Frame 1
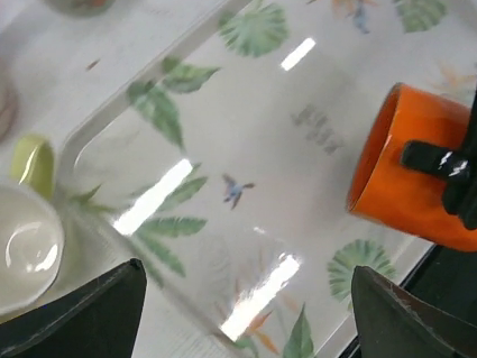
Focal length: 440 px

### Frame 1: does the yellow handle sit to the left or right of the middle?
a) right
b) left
b) left

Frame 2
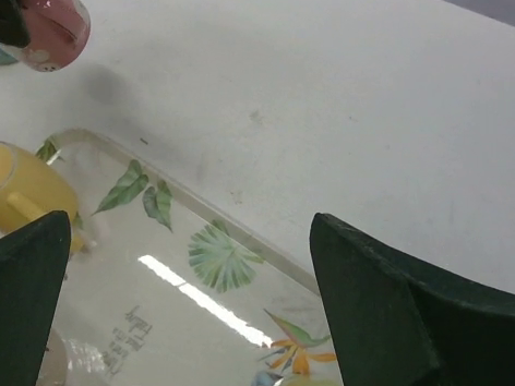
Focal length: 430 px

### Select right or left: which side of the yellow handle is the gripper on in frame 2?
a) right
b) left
a) right

